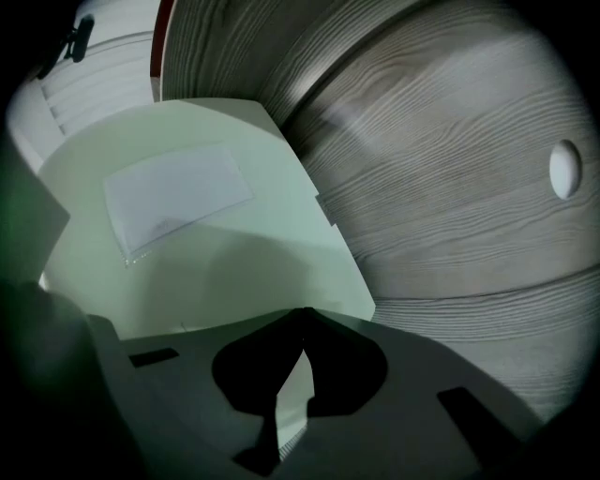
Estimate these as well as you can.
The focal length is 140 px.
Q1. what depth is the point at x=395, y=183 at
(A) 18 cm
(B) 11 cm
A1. B

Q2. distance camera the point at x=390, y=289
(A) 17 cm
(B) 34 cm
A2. A

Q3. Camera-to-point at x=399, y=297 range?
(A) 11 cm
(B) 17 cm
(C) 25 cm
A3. B

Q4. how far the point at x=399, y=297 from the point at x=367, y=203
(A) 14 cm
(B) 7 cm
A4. A

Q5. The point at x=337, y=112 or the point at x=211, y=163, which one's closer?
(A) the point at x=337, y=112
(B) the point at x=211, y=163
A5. B

